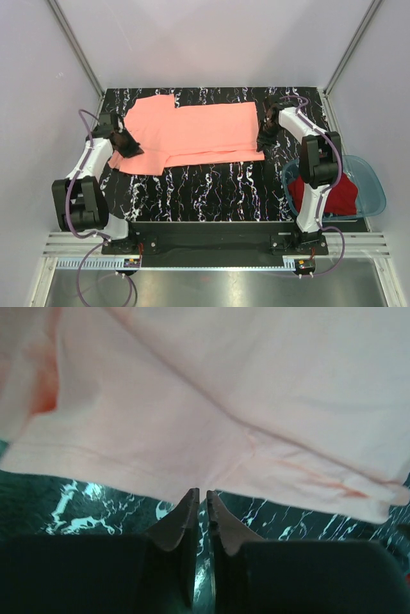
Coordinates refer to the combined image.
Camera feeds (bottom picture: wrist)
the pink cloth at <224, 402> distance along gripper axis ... 123 mm
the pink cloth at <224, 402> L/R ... Right
